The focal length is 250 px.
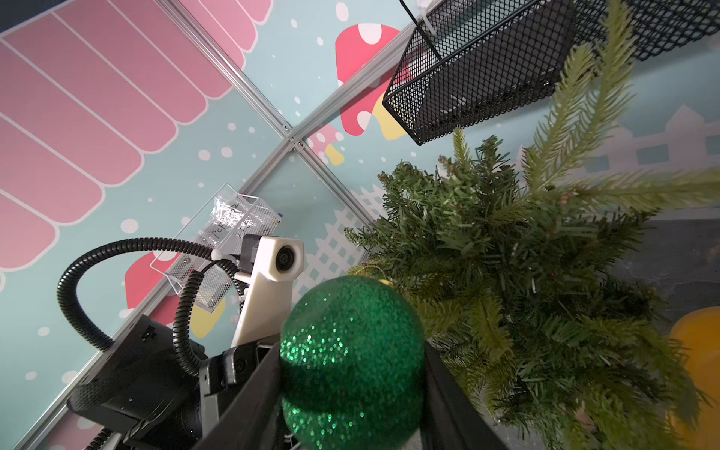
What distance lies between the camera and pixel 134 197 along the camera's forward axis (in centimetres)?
58.8

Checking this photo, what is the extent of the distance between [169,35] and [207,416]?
837mm

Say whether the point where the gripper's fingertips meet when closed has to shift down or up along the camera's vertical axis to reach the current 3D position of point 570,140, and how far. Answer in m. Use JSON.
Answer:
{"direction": "up", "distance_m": 0.093}

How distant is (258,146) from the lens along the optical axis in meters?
0.76

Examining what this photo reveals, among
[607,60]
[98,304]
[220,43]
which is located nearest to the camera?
[607,60]

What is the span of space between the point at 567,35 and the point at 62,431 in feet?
3.15

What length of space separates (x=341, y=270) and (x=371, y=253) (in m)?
0.72

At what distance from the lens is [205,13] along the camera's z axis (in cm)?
64.0

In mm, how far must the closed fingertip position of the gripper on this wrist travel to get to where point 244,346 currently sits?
108

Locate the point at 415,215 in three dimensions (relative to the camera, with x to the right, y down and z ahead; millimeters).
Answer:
(45, -3, 184)

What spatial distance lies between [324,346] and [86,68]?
0.83 metres

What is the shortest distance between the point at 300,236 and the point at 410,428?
77.9cm

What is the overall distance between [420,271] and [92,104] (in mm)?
782

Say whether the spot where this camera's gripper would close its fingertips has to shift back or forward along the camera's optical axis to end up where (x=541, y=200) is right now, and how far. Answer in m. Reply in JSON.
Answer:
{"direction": "forward", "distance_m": 0.060}

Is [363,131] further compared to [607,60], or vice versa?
[363,131]

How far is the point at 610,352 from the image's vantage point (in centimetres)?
14.9

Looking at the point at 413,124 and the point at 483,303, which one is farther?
the point at 413,124

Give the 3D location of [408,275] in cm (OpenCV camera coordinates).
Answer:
(3.9, 3.7, 17.9)

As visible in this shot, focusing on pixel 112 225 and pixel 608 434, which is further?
pixel 112 225

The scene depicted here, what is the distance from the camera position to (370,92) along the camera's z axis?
0.56 metres

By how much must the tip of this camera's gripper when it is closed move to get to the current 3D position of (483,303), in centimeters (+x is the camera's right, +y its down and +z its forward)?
(8.0, 0.1, 7.1)

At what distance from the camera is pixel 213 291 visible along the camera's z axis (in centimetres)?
55.0

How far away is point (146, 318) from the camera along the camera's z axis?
0.20m

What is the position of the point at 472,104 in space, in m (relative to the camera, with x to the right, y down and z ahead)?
(0.127, -0.115, 0.271)

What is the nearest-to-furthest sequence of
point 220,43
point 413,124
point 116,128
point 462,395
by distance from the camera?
point 462,395 → point 413,124 → point 116,128 → point 220,43

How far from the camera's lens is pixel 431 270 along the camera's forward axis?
0.18m

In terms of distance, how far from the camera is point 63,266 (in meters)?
0.52
